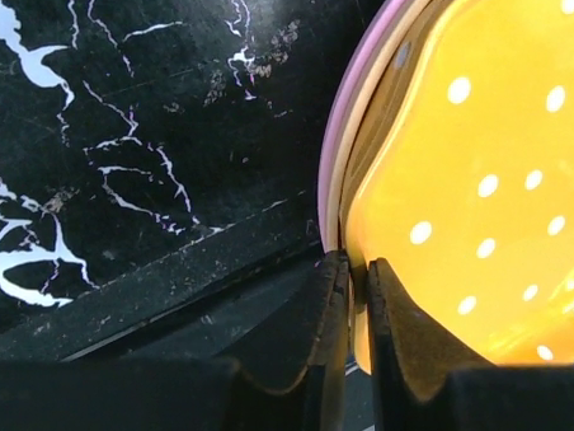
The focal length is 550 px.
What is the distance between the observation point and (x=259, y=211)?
0.667 feet

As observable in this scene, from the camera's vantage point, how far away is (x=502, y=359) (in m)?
0.225

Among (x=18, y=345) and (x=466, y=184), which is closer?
(x=466, y=184)

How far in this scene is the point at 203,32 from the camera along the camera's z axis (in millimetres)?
164

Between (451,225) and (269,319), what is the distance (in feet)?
0.331

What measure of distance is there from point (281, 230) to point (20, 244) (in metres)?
0.086

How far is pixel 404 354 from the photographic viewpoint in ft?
0.262

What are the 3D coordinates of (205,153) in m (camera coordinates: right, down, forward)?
(-0.026, -0.021, 0.185)

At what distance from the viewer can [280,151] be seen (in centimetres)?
19.1

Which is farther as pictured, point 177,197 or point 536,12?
point 177,197

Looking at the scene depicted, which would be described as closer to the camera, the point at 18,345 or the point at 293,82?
the point at 293,82

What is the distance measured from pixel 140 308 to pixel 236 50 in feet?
0.347

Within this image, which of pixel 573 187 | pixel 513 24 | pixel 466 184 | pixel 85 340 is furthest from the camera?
pixel 85 340

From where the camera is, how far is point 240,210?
0.659 ft

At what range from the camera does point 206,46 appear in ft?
0.546

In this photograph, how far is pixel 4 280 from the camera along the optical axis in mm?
193

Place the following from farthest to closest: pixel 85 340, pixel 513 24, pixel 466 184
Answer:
1. pixel 85 340
2. pixel 466 184
3. pixel 513 24

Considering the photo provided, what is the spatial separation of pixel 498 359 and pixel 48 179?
183 mm

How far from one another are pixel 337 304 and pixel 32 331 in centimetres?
14.2

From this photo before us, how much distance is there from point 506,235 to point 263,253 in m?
0.092

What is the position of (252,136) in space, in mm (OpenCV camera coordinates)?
(-11, -26, 186)

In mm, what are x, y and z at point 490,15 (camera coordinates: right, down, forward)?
(57, -56, 146)

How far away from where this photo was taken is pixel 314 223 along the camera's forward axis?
0.214 m
